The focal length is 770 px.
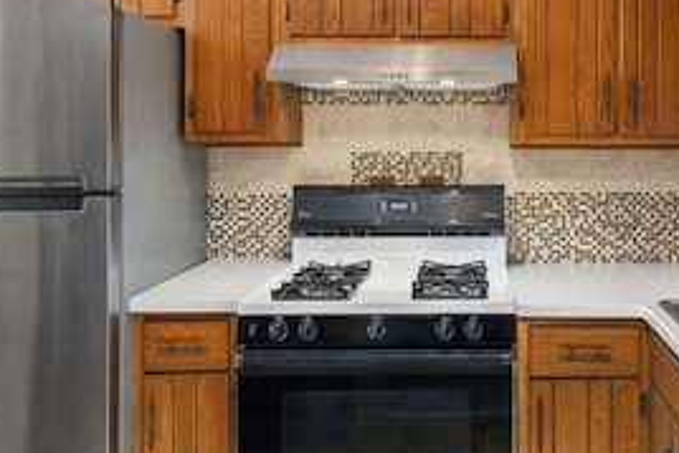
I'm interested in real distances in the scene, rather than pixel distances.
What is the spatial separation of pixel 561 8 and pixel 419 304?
44.8 inches

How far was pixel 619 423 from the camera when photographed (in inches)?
87.9

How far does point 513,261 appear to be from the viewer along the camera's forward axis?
2.88m

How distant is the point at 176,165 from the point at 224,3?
0.58 m

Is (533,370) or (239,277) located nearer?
(533,370)

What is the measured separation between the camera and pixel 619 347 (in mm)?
2208

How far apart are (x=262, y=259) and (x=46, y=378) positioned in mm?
904

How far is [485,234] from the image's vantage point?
2.82 meters

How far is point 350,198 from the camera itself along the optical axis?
2907 mm

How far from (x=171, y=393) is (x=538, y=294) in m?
1.12

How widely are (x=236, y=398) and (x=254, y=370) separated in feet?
0.36

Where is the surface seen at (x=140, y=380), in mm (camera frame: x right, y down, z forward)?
(-552, 436, 2482)

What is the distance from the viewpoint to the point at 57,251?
7.60 feet

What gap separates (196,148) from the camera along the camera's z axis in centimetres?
294

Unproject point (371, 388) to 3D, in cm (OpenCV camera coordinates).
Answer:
(11, 45, 230)

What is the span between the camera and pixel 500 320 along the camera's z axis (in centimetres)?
223

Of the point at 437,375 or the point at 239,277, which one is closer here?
the point at 437,375

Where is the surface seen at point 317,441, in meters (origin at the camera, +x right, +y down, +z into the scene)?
(-0.04, 0.60, 2.34)

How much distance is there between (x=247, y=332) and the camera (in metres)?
2.36

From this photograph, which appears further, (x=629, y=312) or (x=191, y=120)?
(x=191, y=120)

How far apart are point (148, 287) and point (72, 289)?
0.28m
